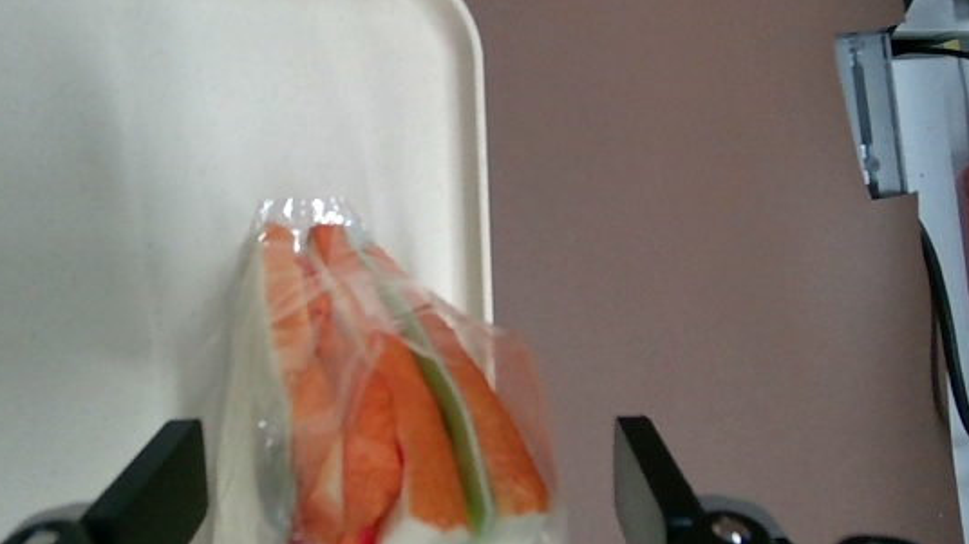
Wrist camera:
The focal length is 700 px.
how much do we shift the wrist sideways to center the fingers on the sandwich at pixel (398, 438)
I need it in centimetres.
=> 0.2 to the left
